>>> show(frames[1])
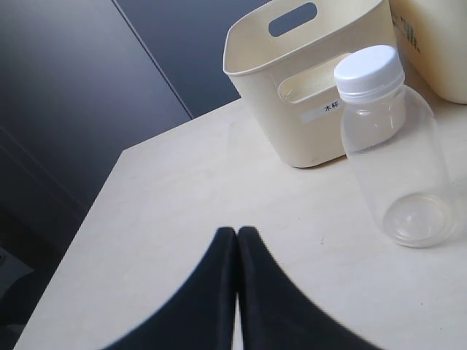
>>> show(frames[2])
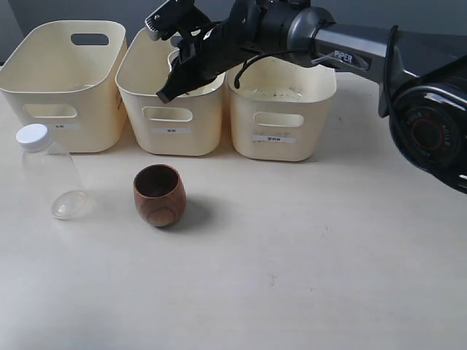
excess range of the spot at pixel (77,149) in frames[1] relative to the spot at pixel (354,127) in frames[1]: 112.6 cm
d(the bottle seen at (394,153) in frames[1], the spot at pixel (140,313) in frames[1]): 31.3 cm
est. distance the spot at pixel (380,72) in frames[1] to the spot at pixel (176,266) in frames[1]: 31.6 cm
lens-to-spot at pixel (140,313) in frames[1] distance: 40.0 cm
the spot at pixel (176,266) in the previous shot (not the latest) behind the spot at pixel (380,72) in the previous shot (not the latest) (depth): 19.7 cm
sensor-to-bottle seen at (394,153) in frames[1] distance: 25.6 cm
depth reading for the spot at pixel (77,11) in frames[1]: 109.4 cm
